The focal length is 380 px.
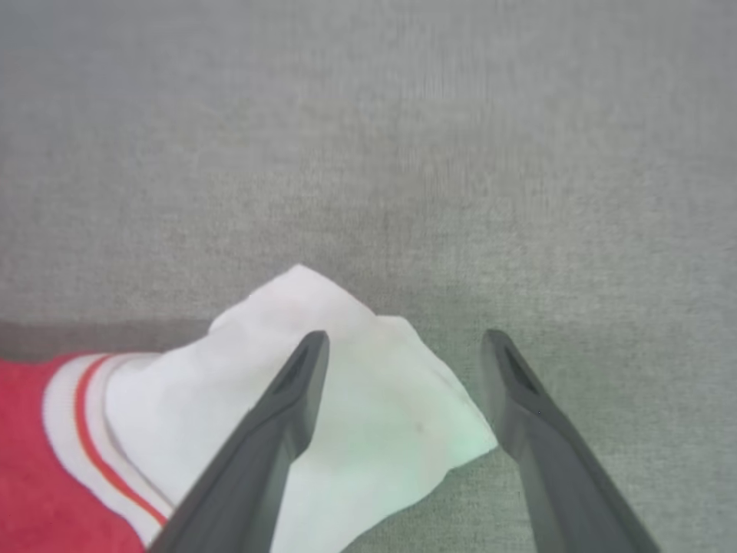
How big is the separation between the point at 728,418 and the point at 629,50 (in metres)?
0.186

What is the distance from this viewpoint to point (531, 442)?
7.0 centimetres

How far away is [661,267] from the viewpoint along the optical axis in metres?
0.152

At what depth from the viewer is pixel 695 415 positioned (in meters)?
0.138

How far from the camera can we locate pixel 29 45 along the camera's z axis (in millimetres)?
208

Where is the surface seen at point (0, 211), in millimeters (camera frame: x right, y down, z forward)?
(-171, -30, 177)

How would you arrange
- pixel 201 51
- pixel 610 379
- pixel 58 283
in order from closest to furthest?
pixel 610 379 < pixel 58 283 < pixel 201 51

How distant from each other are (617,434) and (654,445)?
0.016 m

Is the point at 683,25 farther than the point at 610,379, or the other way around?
the point at 683,25

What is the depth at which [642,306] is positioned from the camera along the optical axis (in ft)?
0.486

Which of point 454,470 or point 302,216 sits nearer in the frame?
point 454,470

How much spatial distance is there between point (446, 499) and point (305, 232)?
0.400 feet

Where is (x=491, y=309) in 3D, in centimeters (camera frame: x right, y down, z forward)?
(5.1, 1.4, 15.1)

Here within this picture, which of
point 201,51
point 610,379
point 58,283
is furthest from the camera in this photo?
point 201,51

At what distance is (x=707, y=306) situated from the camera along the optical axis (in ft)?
0.482

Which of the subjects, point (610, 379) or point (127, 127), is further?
point (127, 127)

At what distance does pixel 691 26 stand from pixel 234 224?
27.1cm

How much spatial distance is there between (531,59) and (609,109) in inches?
1.83

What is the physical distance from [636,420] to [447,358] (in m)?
0.079

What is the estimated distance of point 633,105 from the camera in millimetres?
175

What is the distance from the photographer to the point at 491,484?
0.142 m

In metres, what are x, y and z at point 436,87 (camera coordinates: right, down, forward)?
(0.033, -0.093, 0.181)

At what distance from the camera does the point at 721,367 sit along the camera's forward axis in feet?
0.462
